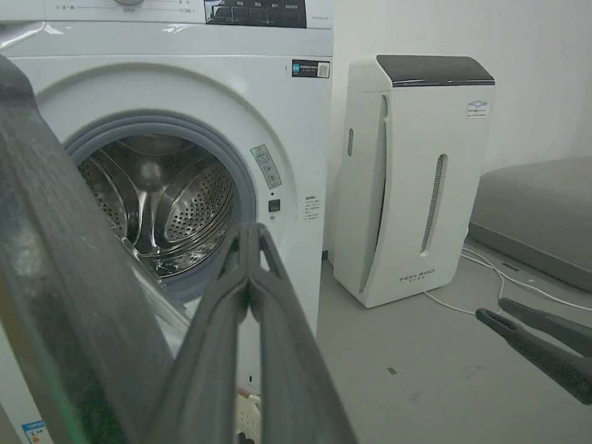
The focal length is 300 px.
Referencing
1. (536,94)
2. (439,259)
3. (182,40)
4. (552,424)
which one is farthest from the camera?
(536,94)

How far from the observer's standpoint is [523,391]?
0.776 meters

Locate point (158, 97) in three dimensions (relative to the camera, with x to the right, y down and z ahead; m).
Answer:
(-0.194, -0.177, 0.400)

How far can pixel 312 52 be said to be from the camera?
46.0cm

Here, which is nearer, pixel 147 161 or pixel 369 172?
pixel 147 161

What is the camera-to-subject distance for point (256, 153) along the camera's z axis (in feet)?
1.623

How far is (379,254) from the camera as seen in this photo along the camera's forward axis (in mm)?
938

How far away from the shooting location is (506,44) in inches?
45.32

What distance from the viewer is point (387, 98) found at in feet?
2.456

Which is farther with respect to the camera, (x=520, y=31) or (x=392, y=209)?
(x=520, y=31)

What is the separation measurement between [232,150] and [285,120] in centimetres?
9.8

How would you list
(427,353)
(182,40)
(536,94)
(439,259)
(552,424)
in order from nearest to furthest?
(182,40)
(552,424)
(427,353)
(439,259)
(536,94)

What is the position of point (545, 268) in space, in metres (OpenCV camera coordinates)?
(0.920, 0.172, 1.204)

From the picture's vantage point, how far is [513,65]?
1206mm

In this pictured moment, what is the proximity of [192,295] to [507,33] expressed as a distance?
140.3cm

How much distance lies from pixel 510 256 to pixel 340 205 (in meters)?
0.797

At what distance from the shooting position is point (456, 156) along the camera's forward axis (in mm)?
894

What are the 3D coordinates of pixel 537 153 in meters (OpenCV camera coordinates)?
(1.107, -0.315, 1.479)

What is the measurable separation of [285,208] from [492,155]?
1.202m

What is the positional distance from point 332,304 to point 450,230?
447 millimetres

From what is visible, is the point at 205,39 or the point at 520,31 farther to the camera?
the point at 520,31

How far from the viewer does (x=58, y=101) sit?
1.147ft

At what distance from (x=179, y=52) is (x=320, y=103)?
0.230m
